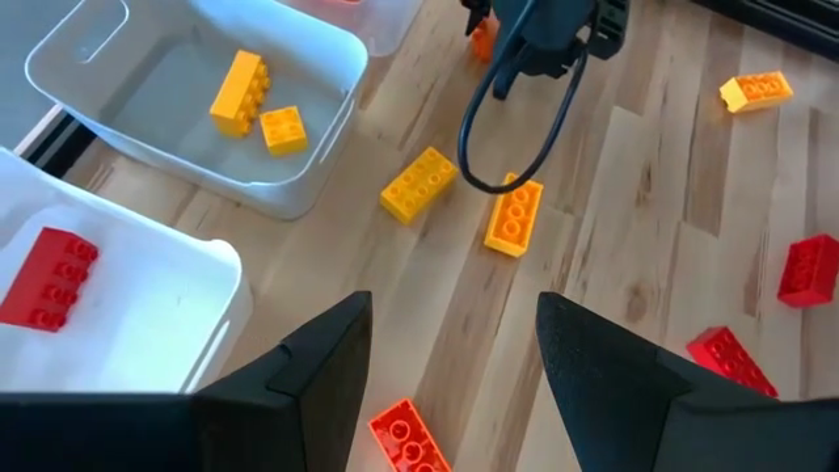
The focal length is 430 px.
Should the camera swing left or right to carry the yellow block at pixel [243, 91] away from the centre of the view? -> right
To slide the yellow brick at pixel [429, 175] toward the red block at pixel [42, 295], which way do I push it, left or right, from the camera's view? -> left
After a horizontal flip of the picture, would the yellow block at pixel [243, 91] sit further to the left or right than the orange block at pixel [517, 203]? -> right
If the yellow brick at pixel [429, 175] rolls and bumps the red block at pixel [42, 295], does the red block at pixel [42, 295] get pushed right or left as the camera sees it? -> left
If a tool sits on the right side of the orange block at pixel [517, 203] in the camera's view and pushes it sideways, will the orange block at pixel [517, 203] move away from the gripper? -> no
